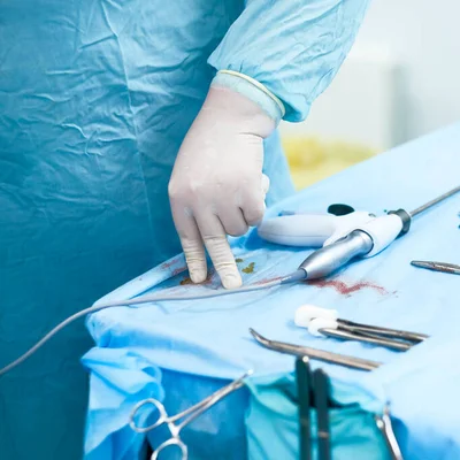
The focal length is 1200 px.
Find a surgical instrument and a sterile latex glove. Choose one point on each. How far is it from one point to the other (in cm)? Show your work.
Surgical instrument: pixel (354, 220), depth ≈ 134.1 cm
Sterile latex glove: pixel (219, 182), depth ≈ 125.1 cm
Offset in the image plane ≈ 14.7 cm
Depth offset = 134.1 - 125.1 = 9.0 cm
Straight-line distance = √(offset in the image plane² + depth offset²) = √(14.7² + 9.0²) = 17.2 cm
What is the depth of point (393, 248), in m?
1.32
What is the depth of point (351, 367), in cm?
105.9
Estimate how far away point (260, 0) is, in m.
1.30
